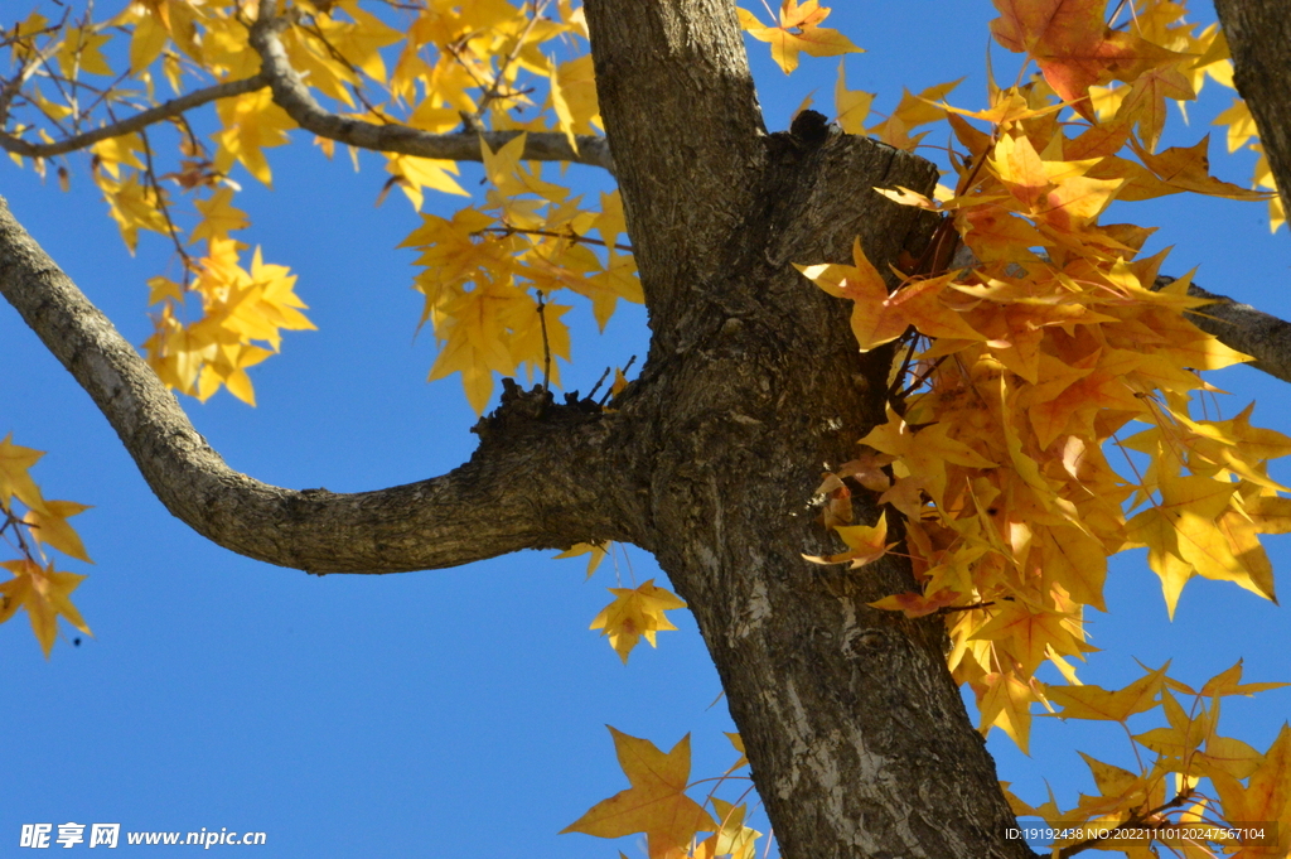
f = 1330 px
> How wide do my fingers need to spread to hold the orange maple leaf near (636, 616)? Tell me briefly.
Somewhere near 7.6 cm.
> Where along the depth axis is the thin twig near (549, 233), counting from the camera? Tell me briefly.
About 113.8 cm.
